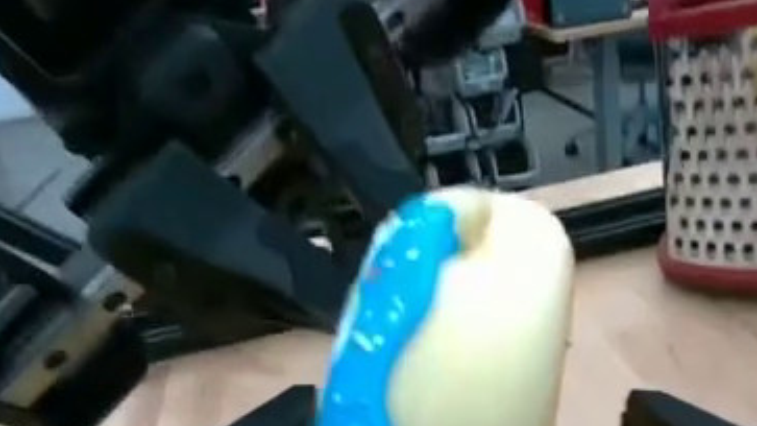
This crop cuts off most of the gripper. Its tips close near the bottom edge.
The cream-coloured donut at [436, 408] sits 0.03m from the gripper's fingertips.
